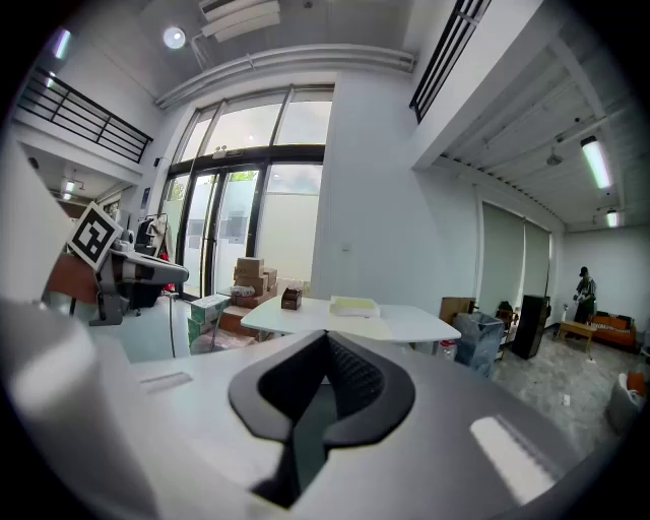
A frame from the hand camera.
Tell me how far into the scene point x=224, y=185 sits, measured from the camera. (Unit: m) Approximately 2.175 metres.
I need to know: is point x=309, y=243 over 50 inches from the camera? yes
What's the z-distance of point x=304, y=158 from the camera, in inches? Estimated at 80.5 inches.
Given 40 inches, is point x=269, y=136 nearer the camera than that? no
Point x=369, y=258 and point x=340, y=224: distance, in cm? I get 51.1 centimetres.
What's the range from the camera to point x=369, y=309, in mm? Maybe 1002 millimetres.
